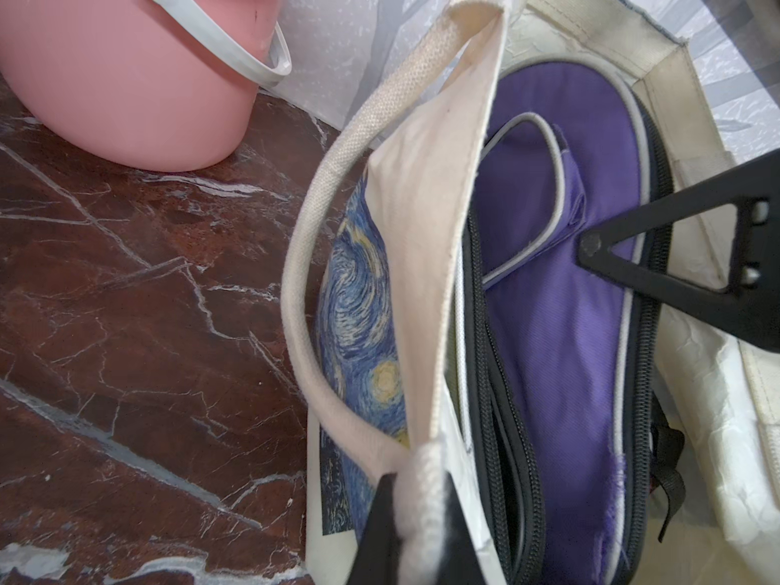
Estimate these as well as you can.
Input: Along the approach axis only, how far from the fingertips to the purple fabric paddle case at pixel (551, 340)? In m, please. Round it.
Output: 0.08 metres
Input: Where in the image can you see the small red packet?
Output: I can't answer that: there isn't a small red packet in the photo.
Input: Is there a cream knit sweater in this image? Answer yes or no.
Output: No
